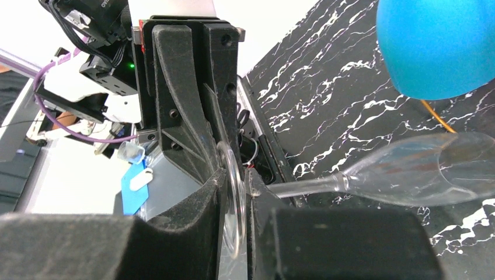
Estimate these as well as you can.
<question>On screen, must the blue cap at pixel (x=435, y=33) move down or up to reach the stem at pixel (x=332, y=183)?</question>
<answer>down</answer>
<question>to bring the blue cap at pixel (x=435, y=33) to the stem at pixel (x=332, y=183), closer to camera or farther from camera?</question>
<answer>farther</answer>
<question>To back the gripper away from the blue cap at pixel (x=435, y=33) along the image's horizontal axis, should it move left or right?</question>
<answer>left</answer>
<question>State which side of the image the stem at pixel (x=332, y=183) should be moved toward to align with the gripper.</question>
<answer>left</answer>
